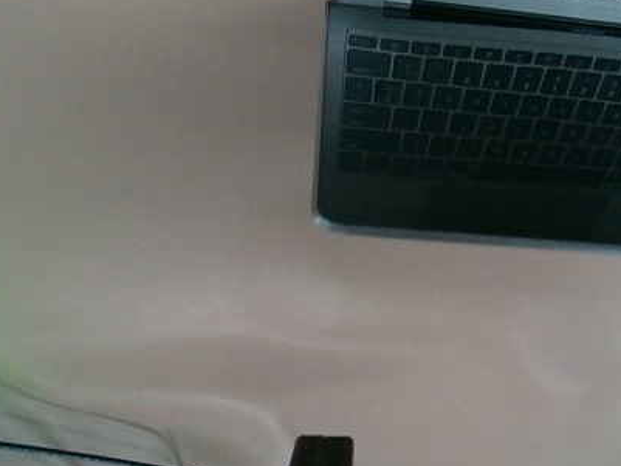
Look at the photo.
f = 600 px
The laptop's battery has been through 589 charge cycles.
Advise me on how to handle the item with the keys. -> Gently, without pressing the keys.
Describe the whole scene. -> An open laptop with a dark keyboard sits at the upper right on a plain, pale pinkish surface, partly cut off by the edge of the photo. A small black object pokes in at the bottom edge, and thin curved lines and a dark strip show at the lower left. Most of the surface is empty.
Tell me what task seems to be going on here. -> No clear task is visible, though the camera may be moving over or towards an open laptop.
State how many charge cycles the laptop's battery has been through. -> The laptop's battery has been through 589 charge cycles.
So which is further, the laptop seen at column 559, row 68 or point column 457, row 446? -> Point column 457, row 446.
